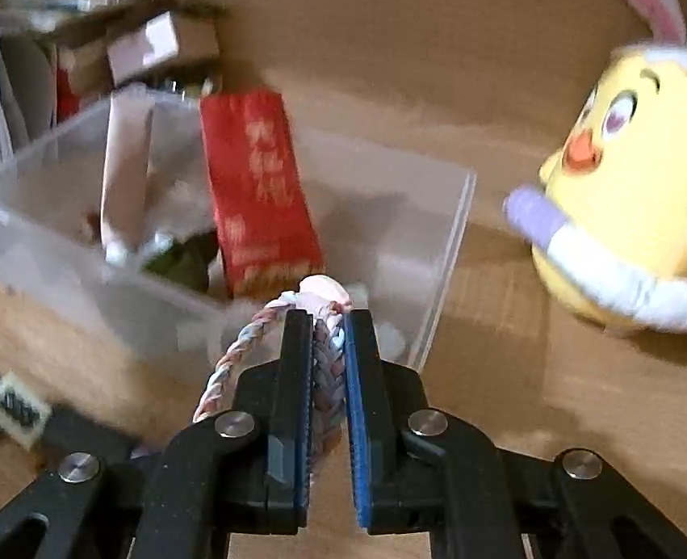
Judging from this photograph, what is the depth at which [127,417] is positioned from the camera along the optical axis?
0.756ft

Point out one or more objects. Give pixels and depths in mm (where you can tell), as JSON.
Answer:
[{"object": "bin", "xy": [442, 265]}, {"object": "red envelope", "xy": [257, 188], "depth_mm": 294}, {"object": "dark bottle", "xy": [86, 434], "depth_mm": 200}, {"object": "braided pink-and-white bracelet", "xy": [248, 342]}]

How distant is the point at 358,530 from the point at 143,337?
0.139m

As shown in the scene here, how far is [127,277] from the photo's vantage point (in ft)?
0.659

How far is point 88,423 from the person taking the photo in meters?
0.202

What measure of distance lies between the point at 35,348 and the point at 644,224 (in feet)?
1.125

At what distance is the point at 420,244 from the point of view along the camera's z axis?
0.331 meters

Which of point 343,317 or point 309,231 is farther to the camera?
point 309,231

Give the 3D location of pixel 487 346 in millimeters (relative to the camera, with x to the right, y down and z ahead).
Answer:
(86, 42, 290)

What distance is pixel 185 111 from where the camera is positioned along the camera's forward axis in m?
0.326

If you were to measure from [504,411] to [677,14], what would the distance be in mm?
269

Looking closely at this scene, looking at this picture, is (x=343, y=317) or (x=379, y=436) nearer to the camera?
(x=379, y=436)

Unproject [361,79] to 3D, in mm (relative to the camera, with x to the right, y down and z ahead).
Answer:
(16, -166, 392)

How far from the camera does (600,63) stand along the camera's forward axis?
1.038 feet

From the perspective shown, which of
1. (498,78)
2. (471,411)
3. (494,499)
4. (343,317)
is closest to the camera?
(494,499)

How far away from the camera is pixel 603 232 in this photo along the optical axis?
0.239 m

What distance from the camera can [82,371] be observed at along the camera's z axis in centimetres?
24.5

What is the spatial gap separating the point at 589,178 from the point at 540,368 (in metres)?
0.113
